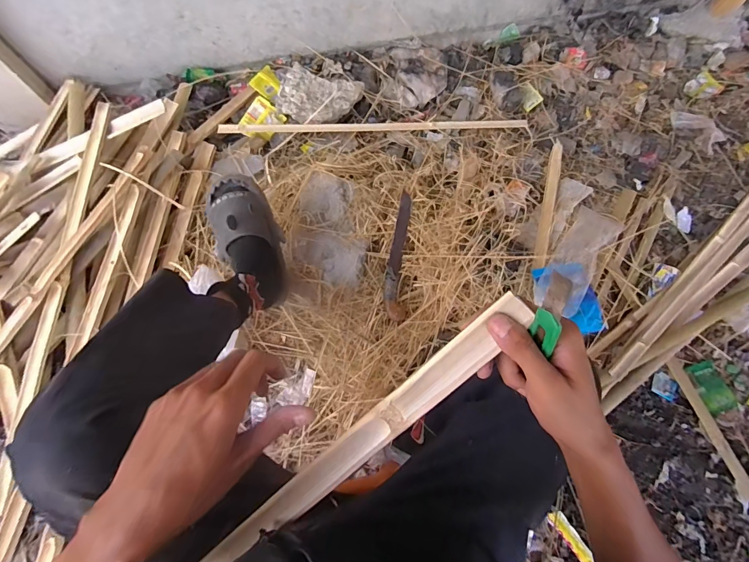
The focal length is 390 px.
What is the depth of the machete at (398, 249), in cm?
93.1
